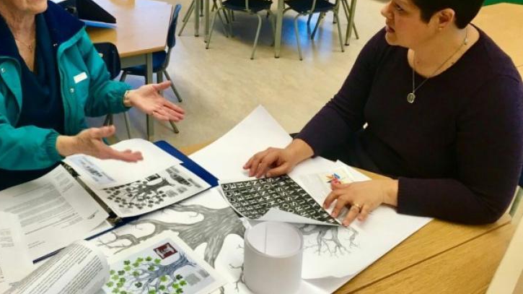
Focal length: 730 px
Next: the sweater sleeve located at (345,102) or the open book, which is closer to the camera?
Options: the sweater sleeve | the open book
the open book
